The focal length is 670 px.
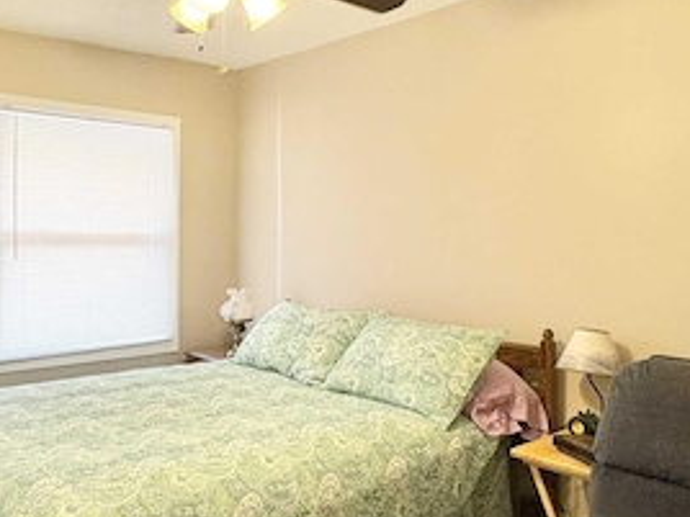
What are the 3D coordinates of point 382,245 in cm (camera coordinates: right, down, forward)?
(17, -8, 374)

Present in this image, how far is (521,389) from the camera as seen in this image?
9.83 feet

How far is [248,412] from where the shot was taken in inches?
103

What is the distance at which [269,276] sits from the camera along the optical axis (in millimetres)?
4387

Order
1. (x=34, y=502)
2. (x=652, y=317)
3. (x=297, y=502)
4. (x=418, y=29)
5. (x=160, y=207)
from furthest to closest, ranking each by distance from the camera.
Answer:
(x=160, y=207)
(x=418, y=29)
(x=652, y=317)
(x=297, y=502)
(x=34, y=502)

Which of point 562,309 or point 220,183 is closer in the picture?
point 562,309

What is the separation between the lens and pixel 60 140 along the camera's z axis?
3.68 m

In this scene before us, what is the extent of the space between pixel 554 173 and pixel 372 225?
104 cm

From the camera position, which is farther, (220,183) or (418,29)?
(220,183)

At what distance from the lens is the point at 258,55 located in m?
4.22

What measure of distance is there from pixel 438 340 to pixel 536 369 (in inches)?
17.5

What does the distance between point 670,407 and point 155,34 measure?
9.97 feet

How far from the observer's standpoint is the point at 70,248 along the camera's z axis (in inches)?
149

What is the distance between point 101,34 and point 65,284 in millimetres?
1455

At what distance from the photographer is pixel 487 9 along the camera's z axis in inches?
129

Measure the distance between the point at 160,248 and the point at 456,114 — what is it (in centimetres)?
201

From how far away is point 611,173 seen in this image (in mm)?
2945

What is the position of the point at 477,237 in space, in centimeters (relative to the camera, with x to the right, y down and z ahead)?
(60, -11, 336)

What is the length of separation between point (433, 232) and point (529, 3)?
1148mm

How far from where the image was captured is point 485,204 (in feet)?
10.9

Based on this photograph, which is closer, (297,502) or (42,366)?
(297,502)

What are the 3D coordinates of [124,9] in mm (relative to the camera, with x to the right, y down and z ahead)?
(-1117, -1254, 3192)

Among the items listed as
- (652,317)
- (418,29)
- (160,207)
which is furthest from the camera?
(160,207)
